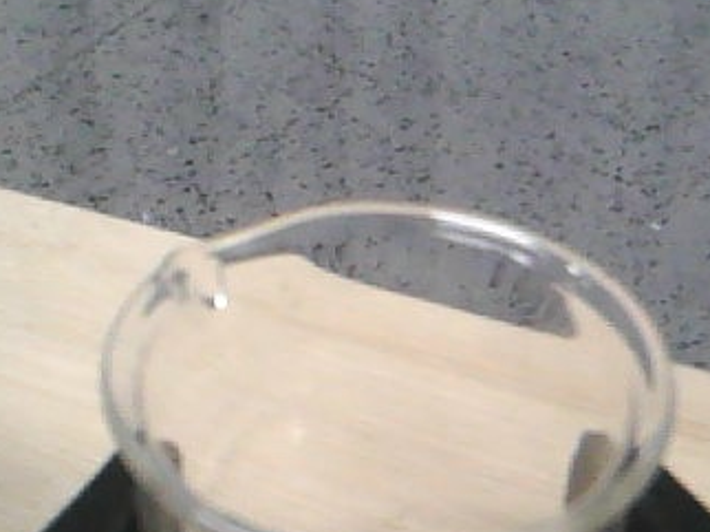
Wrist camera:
How far is the point at (181, 208) from where the picture was taken, in cm?
=> Approximately 25.6cm
How far into the scene is the point at (80, 111), counting from the camera, in cm?
=> Approximately 29.4cm
How far does the point at (162, 40) lie from the point of view of this shot, in cm?
=> Approximately 32.9cm
How far is the point at (162, 40) located from the point at (31, 155), in cm?
=> Approximately 7.0cm
Tell me how far it is between the point at (181, 208) and the point at (397, 469). Use cm.
=> Approximately 14.3cm
